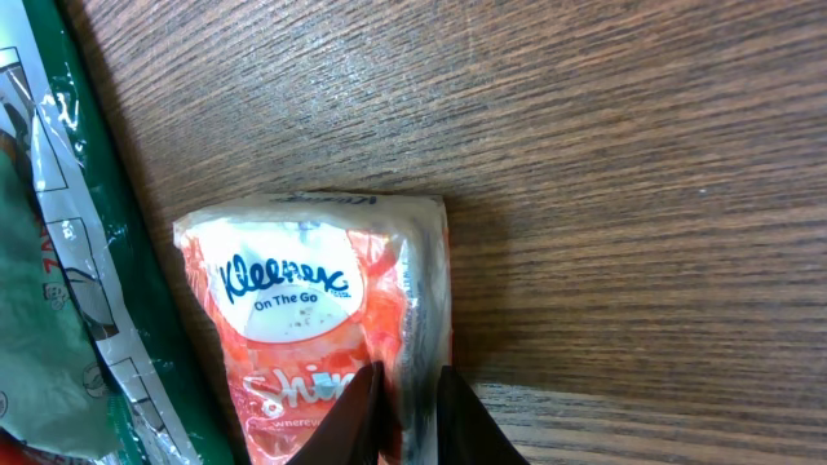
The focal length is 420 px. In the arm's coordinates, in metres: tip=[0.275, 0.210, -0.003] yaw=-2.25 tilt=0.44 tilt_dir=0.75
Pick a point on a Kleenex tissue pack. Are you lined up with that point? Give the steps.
Kleenex tissue pack: pixel (310, 305)
Where the gripper would land: (408, 385)
Error right in the image ≈ -0.017 m
Error up in the image ≈ 0.022 m
Image right, in the arm's axes = (cos(yaw), sin(yaw)) = (cos(-2.25), sin(-2.25)) = (-0.628, -0.778)
Image up, in the arm's axes = (-sin(yaw), cos(yaw)) = (0.778, -0.628)
Move = error right * image right + error up * image up = -0.017 * (-0.628, -0.778) + 0.022 * (0.778, -0.628) = (0.028, -0.001) m
New position = tip + move = (0.275, 0.210) + (0.028, -0.001) = (0.303, 0.209) m
Length of the move = sqrt(0.028^2 + (-0.001)^2) = 0.028 m
Lined up (within 0.02 m)? 0.028 >= 0.02, so no
